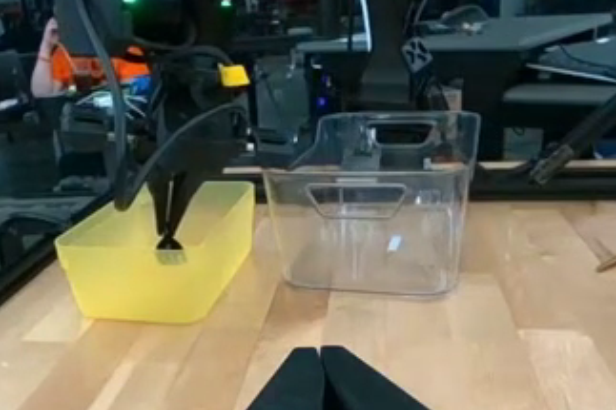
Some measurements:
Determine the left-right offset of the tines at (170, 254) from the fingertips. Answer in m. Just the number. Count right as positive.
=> -0.076
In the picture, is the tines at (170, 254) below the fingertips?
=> no
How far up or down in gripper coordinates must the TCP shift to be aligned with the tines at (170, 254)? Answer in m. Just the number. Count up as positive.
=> -0.097
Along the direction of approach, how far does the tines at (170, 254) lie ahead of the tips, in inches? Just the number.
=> 13.5
